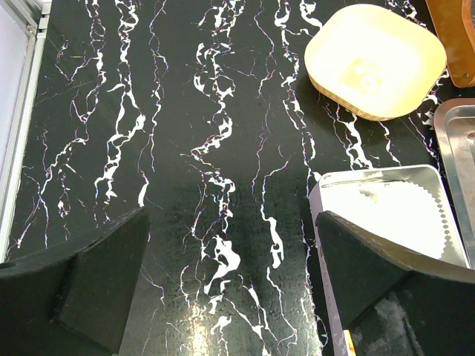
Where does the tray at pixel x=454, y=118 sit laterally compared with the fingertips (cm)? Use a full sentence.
I need to move sideways to line up with the tray at pixel x=454, y=118, and the move is 25.7 cm to the right.

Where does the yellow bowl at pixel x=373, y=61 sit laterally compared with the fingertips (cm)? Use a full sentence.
I need to move sideways to line up with the yellow bowl at pixel x=373, y=61, and the move is 17.4 cm to the right.

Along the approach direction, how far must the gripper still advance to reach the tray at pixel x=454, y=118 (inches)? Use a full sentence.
The forward offset of the tray at pixel x=454, y=118 from the gripper's fingertips along the gripper's pointing direction is 7.7 in.

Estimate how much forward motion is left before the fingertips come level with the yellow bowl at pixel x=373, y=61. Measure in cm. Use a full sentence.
Measured along the approach axis, the fingertips are short of the yellow bowl at pixel x=373, y=61 by 27.5 cm.

